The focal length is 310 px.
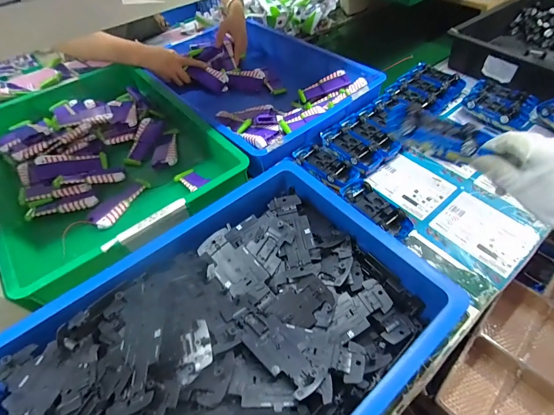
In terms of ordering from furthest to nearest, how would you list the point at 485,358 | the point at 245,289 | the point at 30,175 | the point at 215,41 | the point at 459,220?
the point at 215,41, the point at 30,175, the point at 485,358, the point at 459,220, the point at 245,289

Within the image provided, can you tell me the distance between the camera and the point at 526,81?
647mm

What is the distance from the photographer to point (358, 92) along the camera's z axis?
0.647 meters

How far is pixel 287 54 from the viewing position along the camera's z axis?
34.45 inches

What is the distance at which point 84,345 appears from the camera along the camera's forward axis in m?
0.348

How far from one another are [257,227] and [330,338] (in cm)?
17.0

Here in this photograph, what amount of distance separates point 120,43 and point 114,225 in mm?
463

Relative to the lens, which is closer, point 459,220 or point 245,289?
point 245,289

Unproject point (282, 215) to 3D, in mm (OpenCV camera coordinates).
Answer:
(9, 11, 429)

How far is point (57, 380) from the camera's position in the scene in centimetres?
31.8

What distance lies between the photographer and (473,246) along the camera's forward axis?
472mm

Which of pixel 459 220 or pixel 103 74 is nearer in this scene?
pixel 459 220

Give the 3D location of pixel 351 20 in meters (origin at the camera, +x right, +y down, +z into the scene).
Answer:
(0.280, -0.691, 1.136)

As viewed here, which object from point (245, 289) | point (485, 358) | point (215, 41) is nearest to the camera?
point (245, 289)

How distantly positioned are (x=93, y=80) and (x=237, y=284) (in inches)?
28.68

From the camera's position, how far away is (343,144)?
606mm

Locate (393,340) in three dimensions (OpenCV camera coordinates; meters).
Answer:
(0.135, 0.152, 0.348)

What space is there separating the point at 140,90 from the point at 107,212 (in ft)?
1.287

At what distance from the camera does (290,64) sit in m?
0.883

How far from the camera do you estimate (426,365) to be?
1.250 ft

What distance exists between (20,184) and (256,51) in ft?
2.266

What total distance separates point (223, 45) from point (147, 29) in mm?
398
